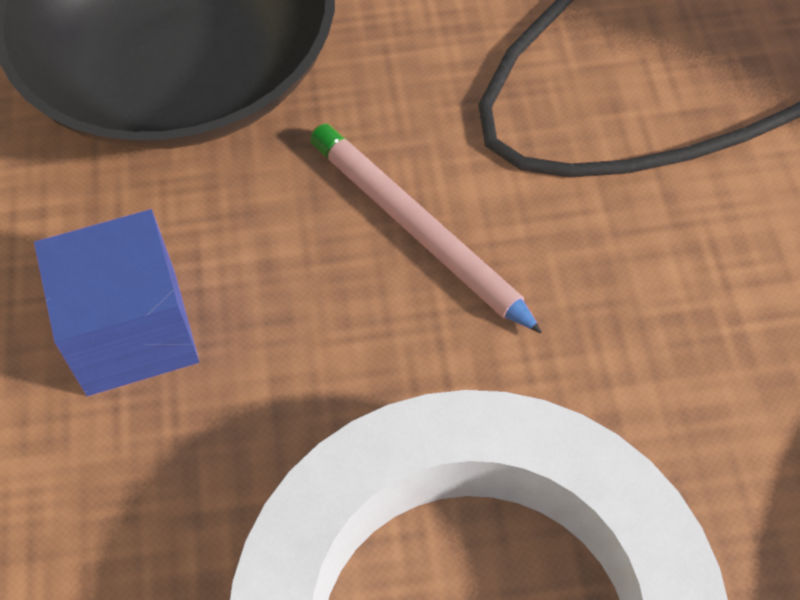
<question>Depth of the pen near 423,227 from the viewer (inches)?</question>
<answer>13.2 inches</answer>
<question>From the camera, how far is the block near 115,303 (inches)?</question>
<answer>11.7 inches</answer>
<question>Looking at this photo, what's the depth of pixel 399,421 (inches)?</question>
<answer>11.3 inches</answer>
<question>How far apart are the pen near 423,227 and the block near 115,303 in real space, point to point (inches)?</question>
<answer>3.6 inches</answer>
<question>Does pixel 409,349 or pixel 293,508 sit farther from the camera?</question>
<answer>pixel 409,349</answer>
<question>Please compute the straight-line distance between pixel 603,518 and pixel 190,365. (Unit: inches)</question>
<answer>4.8 inches</answer>
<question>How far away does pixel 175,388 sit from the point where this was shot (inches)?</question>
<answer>12.6 inches</answer>
